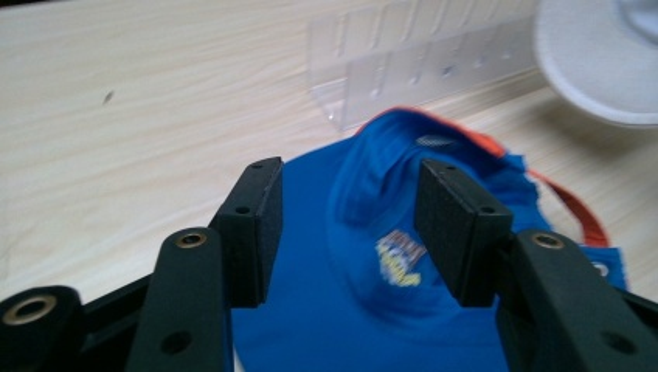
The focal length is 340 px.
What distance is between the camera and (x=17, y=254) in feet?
0.67

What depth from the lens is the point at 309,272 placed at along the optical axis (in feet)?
0.66

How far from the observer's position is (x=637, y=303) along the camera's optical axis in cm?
6.3

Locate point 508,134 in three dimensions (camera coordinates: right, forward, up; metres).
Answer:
(0.163, 0.301, 0.046)

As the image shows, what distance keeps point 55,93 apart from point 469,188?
1.183 ft

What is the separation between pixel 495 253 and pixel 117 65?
1.232 feet

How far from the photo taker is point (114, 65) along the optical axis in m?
0.33

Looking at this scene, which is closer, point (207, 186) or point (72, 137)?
point (207, 186)

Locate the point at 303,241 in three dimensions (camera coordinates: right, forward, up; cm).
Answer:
(-1.5, 20.6, -3.4)

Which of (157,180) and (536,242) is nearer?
(536,242)

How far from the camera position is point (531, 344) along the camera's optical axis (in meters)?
0.06

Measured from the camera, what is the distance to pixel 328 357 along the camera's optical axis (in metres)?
0.18

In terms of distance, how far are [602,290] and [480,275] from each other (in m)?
0.03

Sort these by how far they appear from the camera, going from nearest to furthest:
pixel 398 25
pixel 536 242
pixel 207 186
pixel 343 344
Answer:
pixel 536 242 → pixel 343 344 → pixel 207 186 → pixel 398 25

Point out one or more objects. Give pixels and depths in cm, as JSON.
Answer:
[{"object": "blue cap", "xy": [388, 264], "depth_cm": 20.8}]

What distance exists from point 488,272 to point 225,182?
20.5 centimetres

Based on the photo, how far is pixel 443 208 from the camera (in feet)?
0.30

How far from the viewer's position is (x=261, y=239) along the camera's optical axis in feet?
0.26
